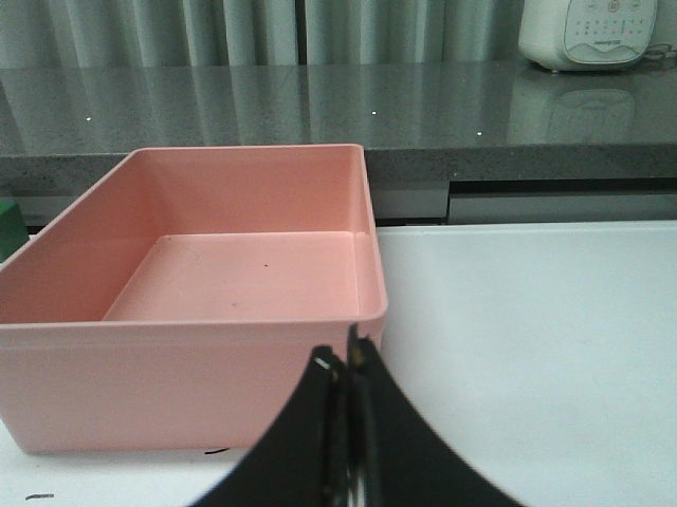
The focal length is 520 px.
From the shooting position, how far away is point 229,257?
0.535m

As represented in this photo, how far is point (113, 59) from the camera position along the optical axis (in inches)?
45.11

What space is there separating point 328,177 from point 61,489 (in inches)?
14.26

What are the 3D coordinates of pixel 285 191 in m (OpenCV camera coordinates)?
(-0.054, -0.053, 0.561)

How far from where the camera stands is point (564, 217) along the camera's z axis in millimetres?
602

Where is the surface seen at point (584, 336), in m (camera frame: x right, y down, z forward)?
(0.196, 0.075, 0.413)

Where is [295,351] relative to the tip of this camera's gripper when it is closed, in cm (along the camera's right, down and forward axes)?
(-2.4, 2.7, 16.3)

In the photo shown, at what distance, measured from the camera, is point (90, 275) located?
1.400 feet

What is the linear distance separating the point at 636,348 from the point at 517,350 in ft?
0.294

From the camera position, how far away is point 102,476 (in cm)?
30.6

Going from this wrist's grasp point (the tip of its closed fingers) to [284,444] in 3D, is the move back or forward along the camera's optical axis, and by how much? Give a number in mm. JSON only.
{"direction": "back", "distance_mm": 41}

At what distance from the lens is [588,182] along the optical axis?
586 mm

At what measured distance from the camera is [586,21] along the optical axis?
2.816 feet

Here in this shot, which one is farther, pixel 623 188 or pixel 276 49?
pixel 276 49

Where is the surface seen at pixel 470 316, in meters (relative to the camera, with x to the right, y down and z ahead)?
(0.114, 0.063, 0.440)

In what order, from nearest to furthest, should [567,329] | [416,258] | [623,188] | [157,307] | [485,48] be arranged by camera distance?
[567,329] < [157,307] < [416,258] < [623,188] < [485,48]

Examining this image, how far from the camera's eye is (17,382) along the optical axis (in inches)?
11.37

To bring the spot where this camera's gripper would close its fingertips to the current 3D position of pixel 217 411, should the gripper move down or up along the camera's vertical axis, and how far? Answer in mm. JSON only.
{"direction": "down", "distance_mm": 66}

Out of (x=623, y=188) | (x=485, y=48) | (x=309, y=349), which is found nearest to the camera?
(x=309, y=349)

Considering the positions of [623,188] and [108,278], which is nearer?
[108,278]

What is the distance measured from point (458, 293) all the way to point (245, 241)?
9.19 inches

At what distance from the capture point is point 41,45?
3.734ft

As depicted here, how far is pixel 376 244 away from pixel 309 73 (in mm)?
748

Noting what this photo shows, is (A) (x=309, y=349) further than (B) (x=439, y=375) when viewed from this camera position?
No

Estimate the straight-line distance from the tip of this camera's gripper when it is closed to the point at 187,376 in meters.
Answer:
0.196

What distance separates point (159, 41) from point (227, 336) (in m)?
1.013

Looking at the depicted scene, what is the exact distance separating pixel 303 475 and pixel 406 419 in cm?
2.1
